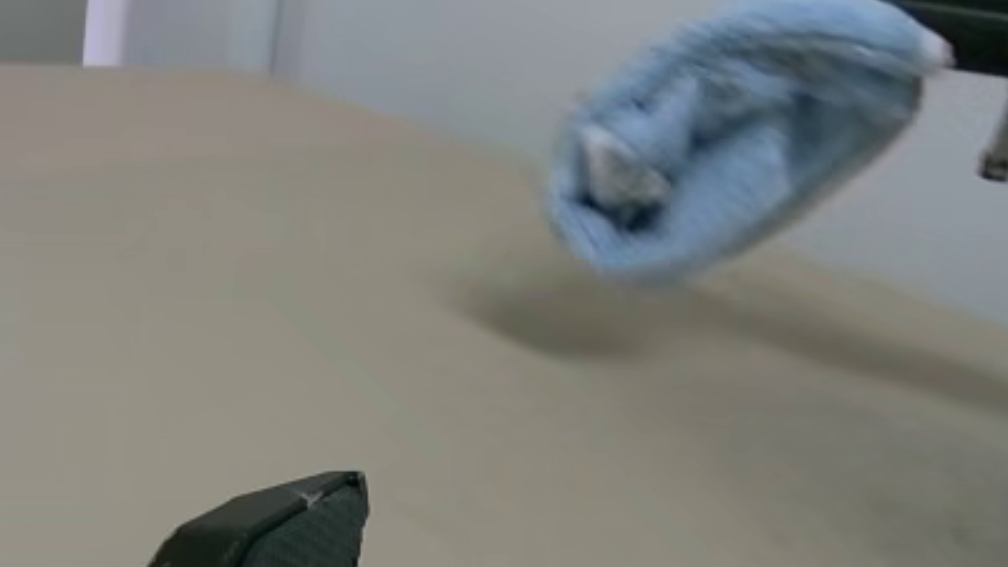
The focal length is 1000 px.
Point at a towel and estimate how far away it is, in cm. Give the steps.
Pixel: (727, 122)
Edge pixels: (557, 232), (914, 18)
Size in pixels = √((914 − 557)² + (232 − 18)²) = 416 px
Actual size ≈ 14.1 cm
Distance = focal length × actual size / size in pixels = 1000 × 14.1 / 416 = 33.9 cm
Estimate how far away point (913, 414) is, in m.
0.40
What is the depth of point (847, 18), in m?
0.30
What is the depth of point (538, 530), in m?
0.26
